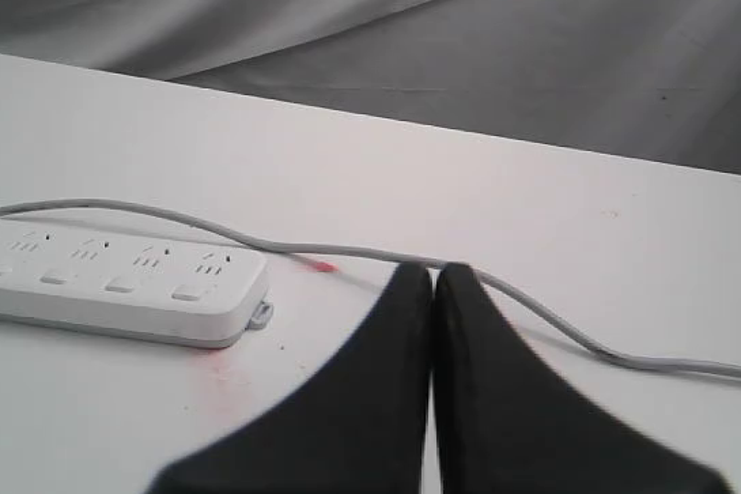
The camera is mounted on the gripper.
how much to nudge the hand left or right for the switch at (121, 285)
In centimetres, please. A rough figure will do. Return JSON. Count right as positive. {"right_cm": -18}
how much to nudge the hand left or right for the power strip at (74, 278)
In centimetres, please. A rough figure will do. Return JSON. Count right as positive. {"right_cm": -21}
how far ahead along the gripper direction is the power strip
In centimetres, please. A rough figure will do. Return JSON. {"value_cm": 26}
